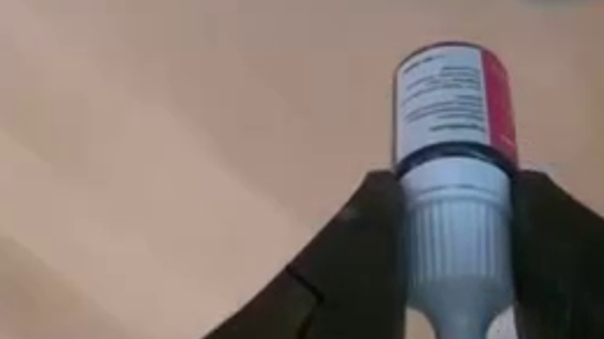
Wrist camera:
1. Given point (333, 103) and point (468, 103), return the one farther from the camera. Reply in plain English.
My answer is point (333, 103).
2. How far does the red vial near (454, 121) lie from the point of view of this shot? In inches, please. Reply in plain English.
That's 4.0 inches.
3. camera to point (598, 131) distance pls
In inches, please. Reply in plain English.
The camera is 9.2 inches from point (598, 131).
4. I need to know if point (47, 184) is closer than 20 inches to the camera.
Yes
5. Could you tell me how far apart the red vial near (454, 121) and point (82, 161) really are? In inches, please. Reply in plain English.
It's about 8.2 inches.
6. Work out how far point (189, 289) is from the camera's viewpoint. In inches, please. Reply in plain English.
12.1 inches, roughly.
